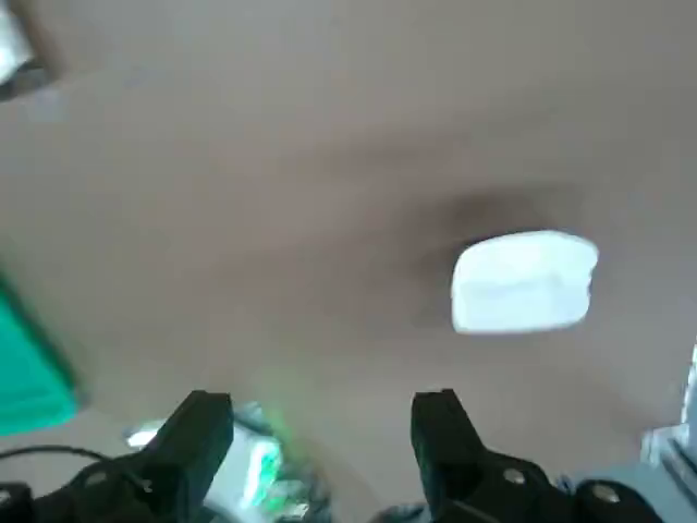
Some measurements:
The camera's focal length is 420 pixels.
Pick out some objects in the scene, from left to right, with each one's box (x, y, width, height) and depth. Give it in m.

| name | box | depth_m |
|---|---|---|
| green plastic box | [0, 282, 77, 153] | 0.525 |
| white plastic object | [451, 230, 147, 103] | 0.444 |

